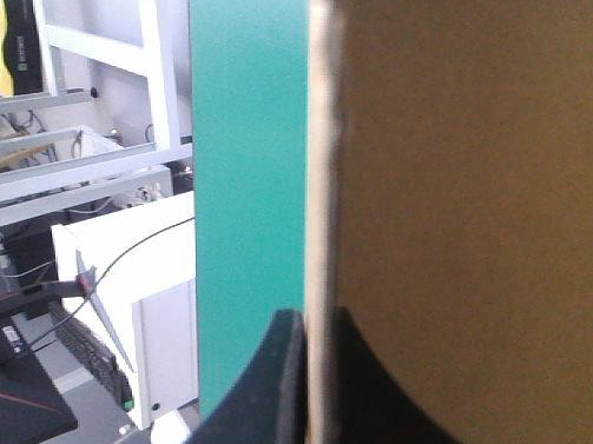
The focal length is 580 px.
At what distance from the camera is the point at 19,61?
3.058 metres

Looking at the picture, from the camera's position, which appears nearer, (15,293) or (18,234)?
(15,293)

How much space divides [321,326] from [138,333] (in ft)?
4.459

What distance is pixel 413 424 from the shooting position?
7.6cm

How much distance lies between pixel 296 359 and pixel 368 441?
2.5 cm

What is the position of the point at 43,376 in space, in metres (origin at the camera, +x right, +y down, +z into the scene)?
(-0.609, 0.371, 1.443)

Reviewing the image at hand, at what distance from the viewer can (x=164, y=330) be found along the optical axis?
1438mm

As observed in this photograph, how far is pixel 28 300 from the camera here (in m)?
1.555

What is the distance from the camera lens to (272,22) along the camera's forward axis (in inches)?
16.05

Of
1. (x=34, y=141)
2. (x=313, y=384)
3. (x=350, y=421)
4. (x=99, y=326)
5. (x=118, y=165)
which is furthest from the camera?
(x=34, y=141)

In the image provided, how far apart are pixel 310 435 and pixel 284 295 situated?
0.383 m

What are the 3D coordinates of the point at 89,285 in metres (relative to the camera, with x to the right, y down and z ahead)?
(-0.535, 0.164, 1.532)

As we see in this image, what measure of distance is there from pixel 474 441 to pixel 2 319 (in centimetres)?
157.2

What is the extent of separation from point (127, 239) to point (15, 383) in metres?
0.422

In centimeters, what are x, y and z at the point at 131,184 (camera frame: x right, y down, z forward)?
(-61.0, -14.1, 216.9)

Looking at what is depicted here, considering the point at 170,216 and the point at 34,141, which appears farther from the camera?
the point at 34,141

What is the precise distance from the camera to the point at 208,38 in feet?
1.558

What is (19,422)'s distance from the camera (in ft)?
4.344

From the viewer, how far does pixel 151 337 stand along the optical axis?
1.422m

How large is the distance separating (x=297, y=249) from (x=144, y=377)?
111.4cm

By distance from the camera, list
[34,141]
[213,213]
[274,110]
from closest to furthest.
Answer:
1. [274,110]
2. [213,213]
3. [34,141]

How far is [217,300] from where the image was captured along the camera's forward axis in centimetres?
59.4

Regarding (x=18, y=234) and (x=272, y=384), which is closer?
(x=272, y=384)
